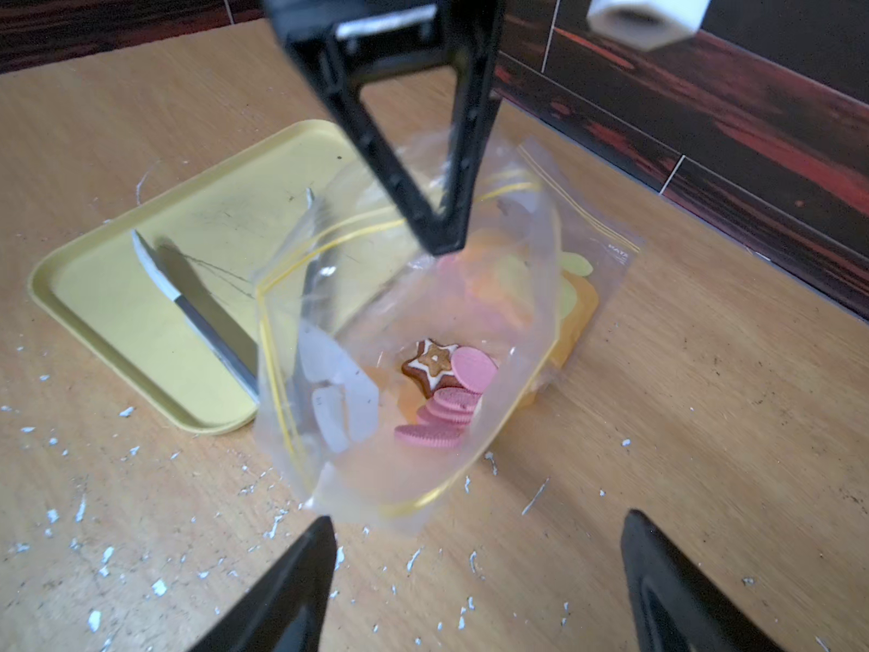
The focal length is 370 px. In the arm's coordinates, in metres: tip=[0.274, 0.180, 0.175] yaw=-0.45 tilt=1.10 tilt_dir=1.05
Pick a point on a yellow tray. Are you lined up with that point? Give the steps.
Yellow tray: at (215, 225)
Where the gripper would land, going straight down: (433, 575)
Error right in the picture ≈ -0.225 m
Error up in the picture ≈ 0.254 m
Picture right, in the arm's axes = (cos(yaw), sin(yaw)) = (cos(-0.45), sin(-0.45)) = (0.900, -0.435)
Picture up, in the arm's axes = (-sin(yaw), cos(yaw)) = (0.435, 0.900)
Move = error right × picture right + error up × picture up = -0.225 × (0.900, -0.435) + 0.254 × (0.435, 0.900) = (-0.092, 0.326) m
New position = tip + move = (0.274, 0.180) + (-0.092, 0.326) = (0.182, 0.506) m
Distance to move = √((-0.092)² + 0.326²) = 0.339 m
Lined up (within 0.02 m)? 0.339 ≥ 0.02, so no
